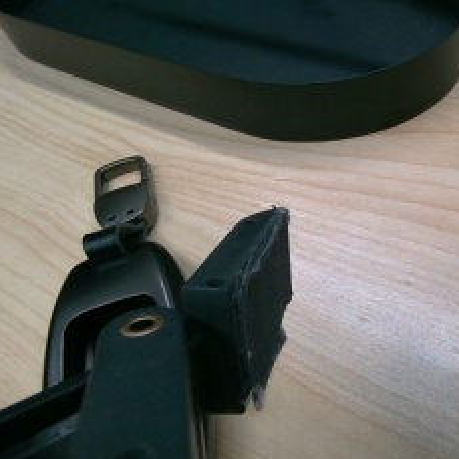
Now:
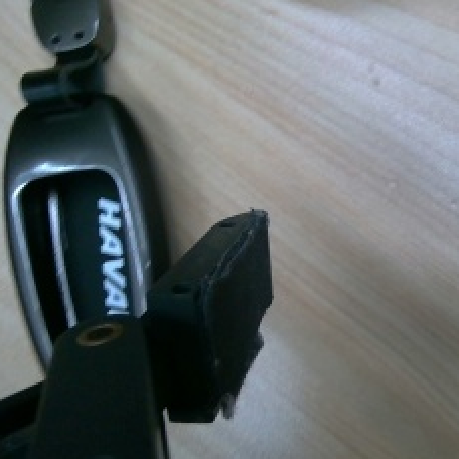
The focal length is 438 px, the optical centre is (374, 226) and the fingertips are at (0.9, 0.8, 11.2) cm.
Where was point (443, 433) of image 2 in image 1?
out of view
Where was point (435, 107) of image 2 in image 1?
[431, 217]
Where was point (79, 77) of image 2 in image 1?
[128, 238]
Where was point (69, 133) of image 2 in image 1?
[116, 274]
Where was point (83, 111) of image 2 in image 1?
[131, 256]
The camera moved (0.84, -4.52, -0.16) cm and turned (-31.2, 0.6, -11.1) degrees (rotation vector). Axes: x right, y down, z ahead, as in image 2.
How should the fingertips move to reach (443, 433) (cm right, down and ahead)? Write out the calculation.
Match in image 1: out of view, so can't triangulate
Depth ~ 13.1 cm
Right of the camera = (x - centre x) * depth / focal length = (443 - 374) * 13.1 / 438 = 2.1 cm
Down from the camera = (y - centre y) * depth / focal length = (433 - 226) * 13.1 / 438 = 6.2 cm
From the fingertips = (right, down, depth) - fingertips = (2.1, 6.2, 13.1) - (0.9, 0.8, 11.2) = (1.2, 5.4, 1.9) cm
Would the fingertips close on that exact spot? no
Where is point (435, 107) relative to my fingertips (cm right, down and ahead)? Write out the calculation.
Match in image 1: (431, 217)
Lens distortion: small
With the camera's turn undone = (431, 217) rotated by (31.2, -0.6, 11.1) degrees = (463, -36)
Disparity in y = -36 - 107 = -143 px
Pixels from centre = -36 - 226 = -262 px
Depth = (focal length * move down - pixels from centre * move ahead) / disparity = (438 * (-4.52) - (-262) * (-0.16)) / (-143) = (-1979.76 - 41.92) / (-143) = -2021.68 / (-143) = 14.1 cm
Right of the camera = (x - centre x) * depth / focal length = (435 - 374) * 14.1 / 438 = 2.0 cm
Down from the camera = (y - centre y) * depth / focal length = (107 - 226) * 14.1 / 438 = -3.8 cm
From the fingertips = (right, down, depth) - fingertips = (2.0, -3.8, 14.1) - (0.9, 0.8, 11.2) = (1.1, -4.6, 2.9) cm
Would the fingertips close on that exact spot? no
